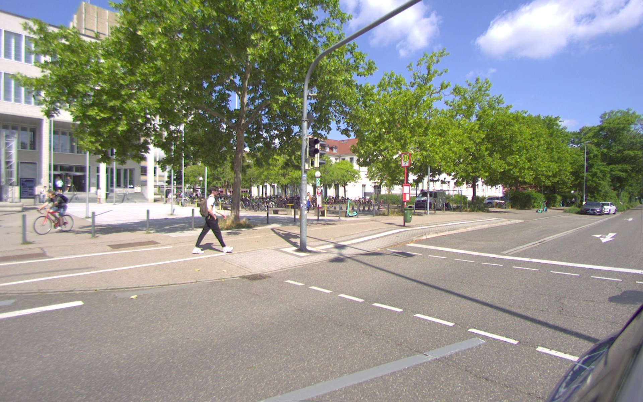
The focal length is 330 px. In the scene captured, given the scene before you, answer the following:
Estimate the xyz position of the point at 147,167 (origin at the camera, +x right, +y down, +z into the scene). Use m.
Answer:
(-22.54, -3.75, 44.20)

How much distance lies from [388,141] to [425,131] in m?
3.16

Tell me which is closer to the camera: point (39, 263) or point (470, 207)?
point (39, 263)

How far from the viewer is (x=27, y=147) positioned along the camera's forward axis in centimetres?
3981

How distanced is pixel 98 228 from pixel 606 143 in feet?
232

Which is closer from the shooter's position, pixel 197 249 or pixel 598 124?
pixel 197 249

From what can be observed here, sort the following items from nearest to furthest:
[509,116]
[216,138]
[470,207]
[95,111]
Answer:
1. [95,111]
2. [216,138]
3. [509,116]
4. [470,207]

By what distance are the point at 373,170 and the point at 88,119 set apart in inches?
1415

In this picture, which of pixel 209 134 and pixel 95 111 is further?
pixel 209 134

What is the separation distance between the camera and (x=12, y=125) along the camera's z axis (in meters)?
38.9

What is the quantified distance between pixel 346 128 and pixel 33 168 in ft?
142

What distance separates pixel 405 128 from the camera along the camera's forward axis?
2140 centimetres

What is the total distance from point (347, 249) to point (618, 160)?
6619 cm

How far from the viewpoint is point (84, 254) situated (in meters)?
8.18

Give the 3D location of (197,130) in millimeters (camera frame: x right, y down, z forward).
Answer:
(-6291, -3374, 17391)

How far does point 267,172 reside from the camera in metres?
30.3

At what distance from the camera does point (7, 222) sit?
16380 mm

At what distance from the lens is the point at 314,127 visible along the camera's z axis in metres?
15.1

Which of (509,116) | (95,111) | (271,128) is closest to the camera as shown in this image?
(95,111)

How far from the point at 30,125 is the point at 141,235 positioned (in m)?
42.0

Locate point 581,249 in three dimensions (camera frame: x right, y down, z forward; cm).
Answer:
(812, 153, 1021)

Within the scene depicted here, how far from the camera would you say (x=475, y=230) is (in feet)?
49.2

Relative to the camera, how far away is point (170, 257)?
8.20 metres
